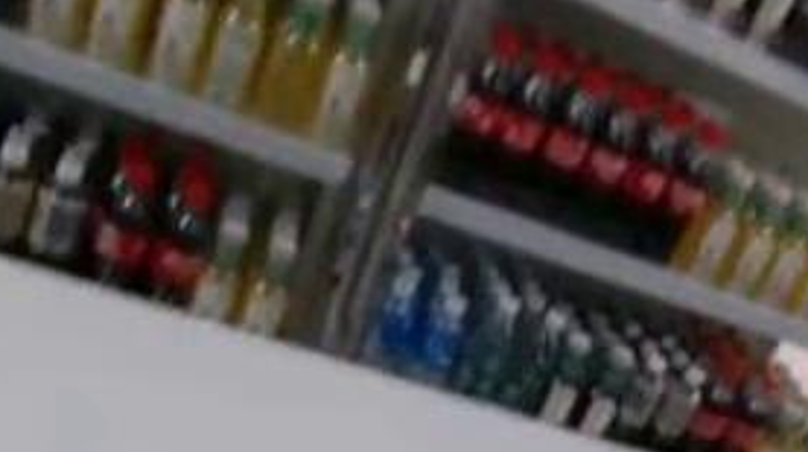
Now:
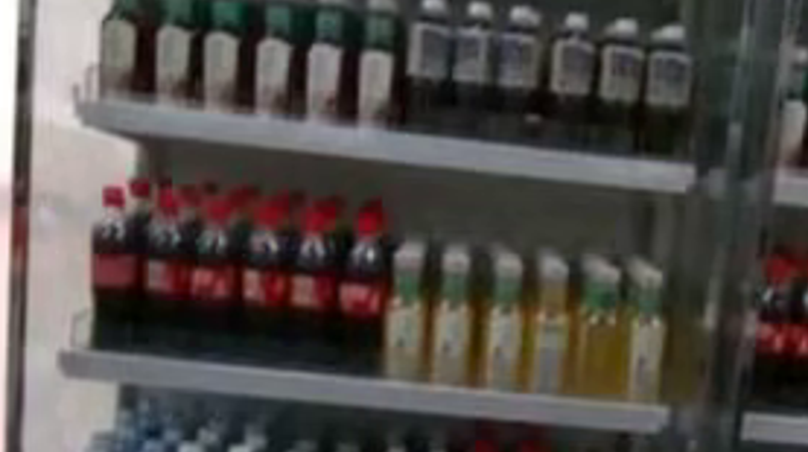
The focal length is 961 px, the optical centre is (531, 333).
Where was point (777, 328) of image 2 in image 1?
[488, 107]
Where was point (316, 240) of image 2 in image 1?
out of view
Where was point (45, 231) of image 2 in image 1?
out of view
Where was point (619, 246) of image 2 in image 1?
out of view
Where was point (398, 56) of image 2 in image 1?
out of view
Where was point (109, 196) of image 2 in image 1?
out of view
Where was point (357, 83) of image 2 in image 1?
out of view
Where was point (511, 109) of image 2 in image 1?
out of view
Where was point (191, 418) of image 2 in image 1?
out of view
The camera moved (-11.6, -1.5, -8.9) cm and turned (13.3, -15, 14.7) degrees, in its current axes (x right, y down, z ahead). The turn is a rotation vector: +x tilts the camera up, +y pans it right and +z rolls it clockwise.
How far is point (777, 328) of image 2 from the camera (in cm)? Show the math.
In image 1: (488, 107)
Lens distortion: small
Without the rotation = (488, 107) rotated by (-13.3, 15, -14.7) degrees = (711, 317)
Parallax in x = 711 - 777 = -66 px
Pixels from centre = 711 - 531 = 180 px
Depth = (focal length * move right - pixels from centre * move ahead) / parallax = (961 * (-11.6) - 180 * (-8.9)) / (-66) = (-11147.6 - (-1602)) / (-66) = -9545.6 / (-66) = 144.6 cm
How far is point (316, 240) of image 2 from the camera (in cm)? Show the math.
In image 1: out of view, so can't triangulate
Depth by eye ≈ 139.5 cm
